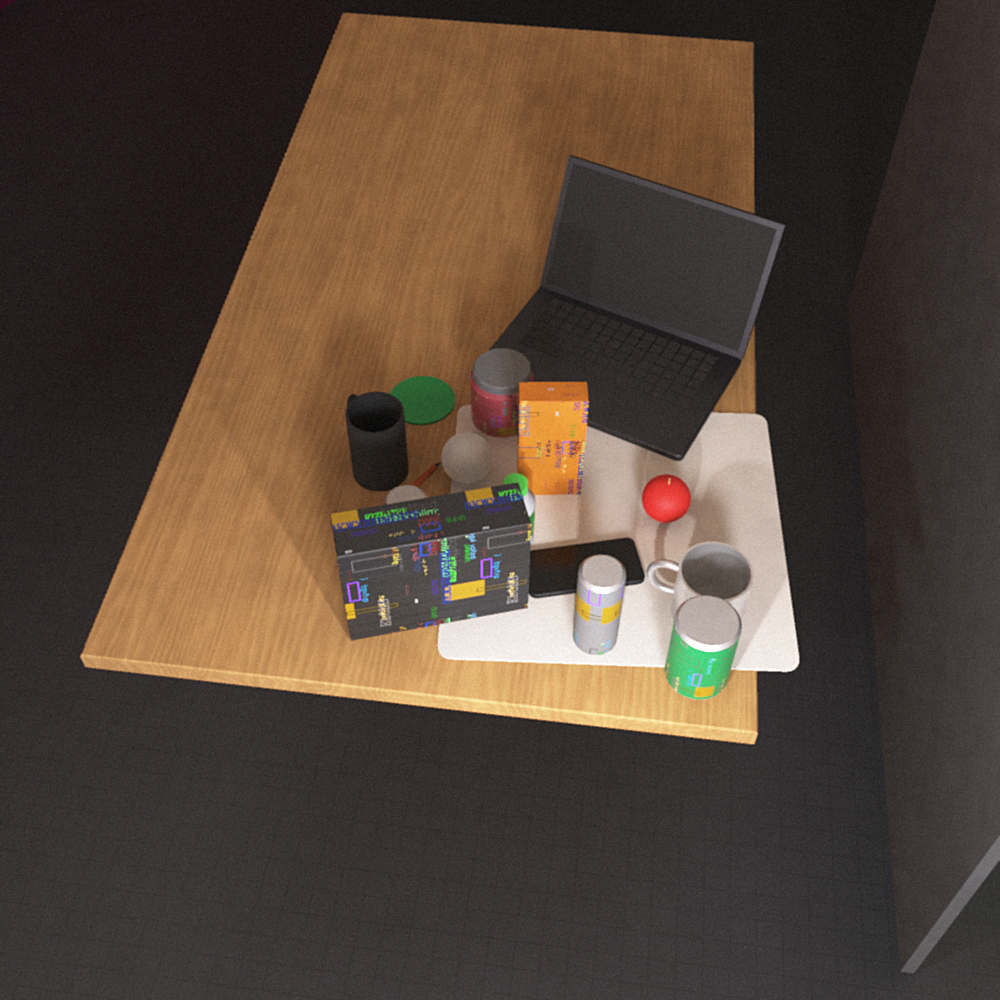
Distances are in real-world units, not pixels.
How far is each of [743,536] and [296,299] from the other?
76.6 cm

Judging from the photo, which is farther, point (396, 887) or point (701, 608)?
point (396, 887)

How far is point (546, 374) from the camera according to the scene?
1.742m

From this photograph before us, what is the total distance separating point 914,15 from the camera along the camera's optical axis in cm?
362.4

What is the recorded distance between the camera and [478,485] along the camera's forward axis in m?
1.625

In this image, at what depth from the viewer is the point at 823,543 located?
93.04 inches

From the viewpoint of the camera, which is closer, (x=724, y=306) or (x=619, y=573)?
(x=619, y=573)

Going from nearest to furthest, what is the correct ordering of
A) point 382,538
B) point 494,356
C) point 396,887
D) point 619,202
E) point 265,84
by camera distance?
point 382,538 < point 494,356 < point 619,202 < point 396,887 < point 265,84

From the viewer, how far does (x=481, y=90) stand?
7.313 feet

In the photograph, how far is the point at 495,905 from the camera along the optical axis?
1.906 metres

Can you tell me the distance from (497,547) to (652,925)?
2.658ft

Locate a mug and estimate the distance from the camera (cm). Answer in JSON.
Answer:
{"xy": [377, 450], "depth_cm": 155.9}

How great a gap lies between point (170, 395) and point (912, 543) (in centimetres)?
151.8

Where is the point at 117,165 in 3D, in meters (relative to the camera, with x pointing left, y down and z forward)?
(0.969, -0.847, 3.129)

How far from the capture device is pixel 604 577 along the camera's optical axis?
1364 millimetres

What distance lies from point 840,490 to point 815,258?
28.33 inches

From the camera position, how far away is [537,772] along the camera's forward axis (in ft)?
6.729

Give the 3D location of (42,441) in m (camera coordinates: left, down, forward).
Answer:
(0.934, -0.119, 2.521)
